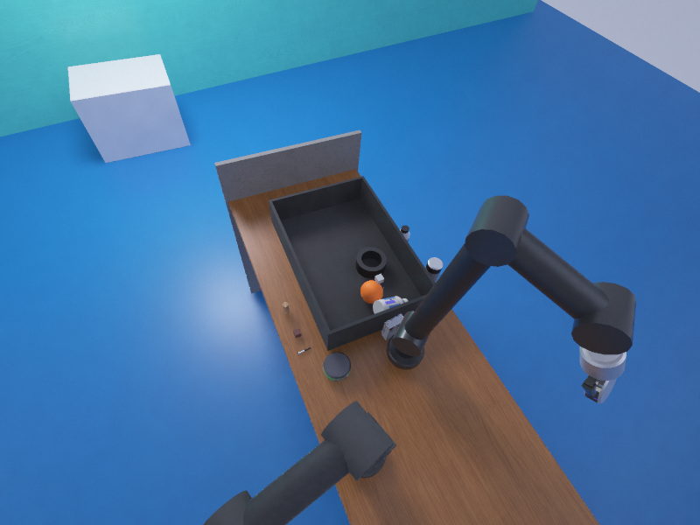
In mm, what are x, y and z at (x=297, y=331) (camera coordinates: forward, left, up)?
(1239, 170, -224)

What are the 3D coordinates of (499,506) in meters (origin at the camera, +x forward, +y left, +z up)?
(1.003, -0.394, -0.643)

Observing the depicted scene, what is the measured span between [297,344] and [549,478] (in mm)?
814

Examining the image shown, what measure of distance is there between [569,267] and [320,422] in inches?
30.70

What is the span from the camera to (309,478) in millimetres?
662

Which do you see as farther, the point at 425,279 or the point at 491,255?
the point at 425,279

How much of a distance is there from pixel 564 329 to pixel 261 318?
171.0cm

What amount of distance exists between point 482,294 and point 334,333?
4.589ft

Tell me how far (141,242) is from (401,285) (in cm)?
175.6

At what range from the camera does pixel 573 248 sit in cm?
252.5

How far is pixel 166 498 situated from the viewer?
1573mm

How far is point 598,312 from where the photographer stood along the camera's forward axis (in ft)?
2.18

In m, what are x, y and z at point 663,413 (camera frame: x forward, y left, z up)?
(1.912, -1.577, -0.759)

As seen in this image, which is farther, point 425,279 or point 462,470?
point 425,279

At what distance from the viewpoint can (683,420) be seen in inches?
74.69

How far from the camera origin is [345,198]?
1599 millimetres

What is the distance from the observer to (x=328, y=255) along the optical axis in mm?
1450

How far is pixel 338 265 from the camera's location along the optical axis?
4.680ft

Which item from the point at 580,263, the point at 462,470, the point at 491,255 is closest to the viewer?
the point at 491,255

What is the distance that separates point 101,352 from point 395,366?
5.170ft

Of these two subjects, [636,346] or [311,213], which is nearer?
[311,213]

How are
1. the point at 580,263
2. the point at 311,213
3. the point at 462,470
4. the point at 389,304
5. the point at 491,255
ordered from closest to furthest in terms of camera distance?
the point at 491,255
the point at 462,470
the point at 389,304
the point at 311,213
the point at 580,263

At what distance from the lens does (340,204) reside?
1616 mm
